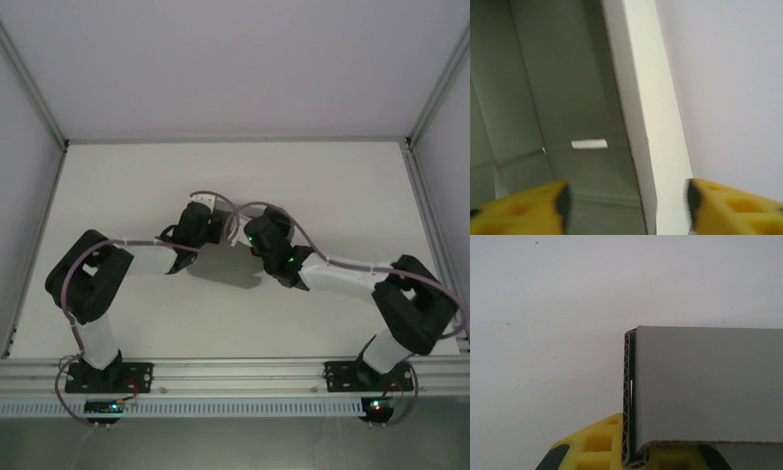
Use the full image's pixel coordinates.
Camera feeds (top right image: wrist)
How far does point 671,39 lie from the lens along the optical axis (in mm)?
450

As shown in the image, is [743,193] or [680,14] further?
[680,14]

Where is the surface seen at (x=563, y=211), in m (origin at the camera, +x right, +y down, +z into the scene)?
(-0.029, 0.043, 0.086)

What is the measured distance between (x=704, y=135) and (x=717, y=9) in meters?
0.300

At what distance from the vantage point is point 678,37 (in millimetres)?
441

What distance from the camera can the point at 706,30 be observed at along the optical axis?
1.332 ft

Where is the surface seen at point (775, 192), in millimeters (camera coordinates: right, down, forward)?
(371, 188, 476)

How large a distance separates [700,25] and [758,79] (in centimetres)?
16.6

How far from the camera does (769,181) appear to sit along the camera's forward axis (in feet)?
1.550

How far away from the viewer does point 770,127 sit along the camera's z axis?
0.417 m

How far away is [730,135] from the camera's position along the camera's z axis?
479 millimetres

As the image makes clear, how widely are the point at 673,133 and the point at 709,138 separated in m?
0.114

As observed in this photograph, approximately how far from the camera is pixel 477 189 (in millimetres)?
138

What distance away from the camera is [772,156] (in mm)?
440

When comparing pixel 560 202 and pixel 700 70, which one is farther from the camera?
pixel 700 70

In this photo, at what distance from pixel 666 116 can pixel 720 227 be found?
0.391m

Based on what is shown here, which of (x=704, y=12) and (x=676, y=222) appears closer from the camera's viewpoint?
(x=704, y=12)
